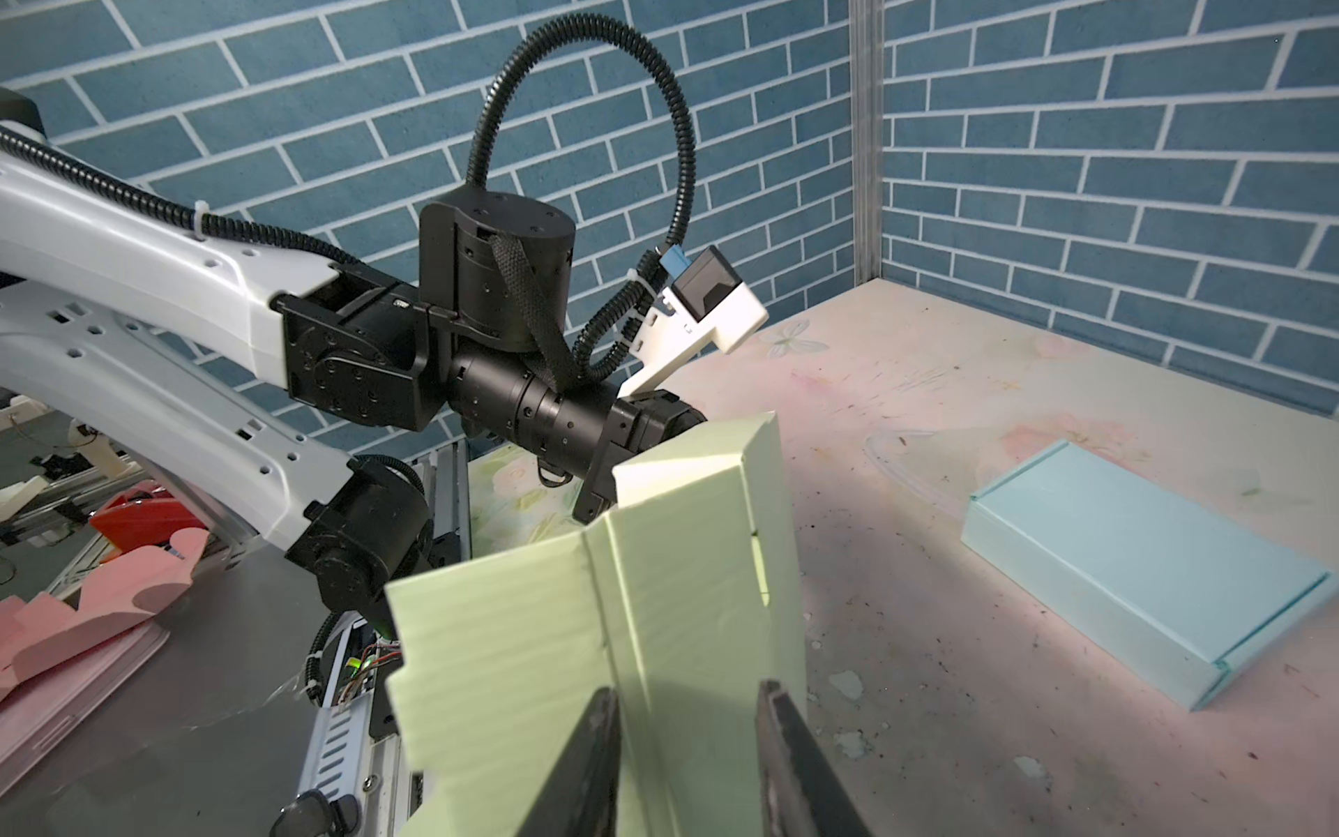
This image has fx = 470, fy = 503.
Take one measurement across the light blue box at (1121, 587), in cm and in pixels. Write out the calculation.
Actual size ≈ 11.2 cm
Opposite edges: (1086, 635), (1187, 501)
Size in the image = √((1187 − 1086)² + (635 − 501)²) = 168 px
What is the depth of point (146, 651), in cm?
49.4
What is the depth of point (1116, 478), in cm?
34.5
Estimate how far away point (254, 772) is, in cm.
37.3
